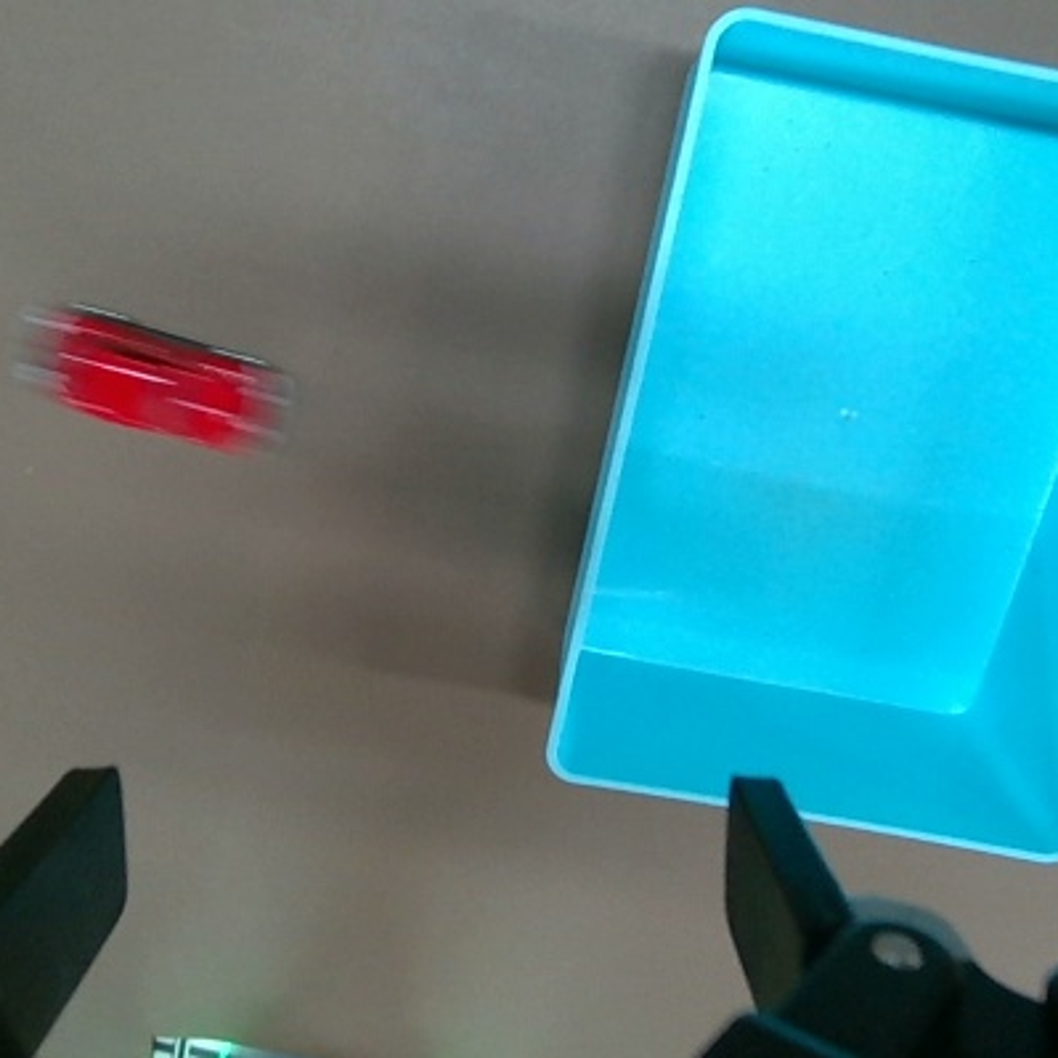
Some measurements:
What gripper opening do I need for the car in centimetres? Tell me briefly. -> Somewhere near 5.1 cm.
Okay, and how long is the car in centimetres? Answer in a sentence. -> I'd guess 13.4 cm.
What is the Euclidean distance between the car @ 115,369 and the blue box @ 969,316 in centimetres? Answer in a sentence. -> That's roughly 41.2 cm.
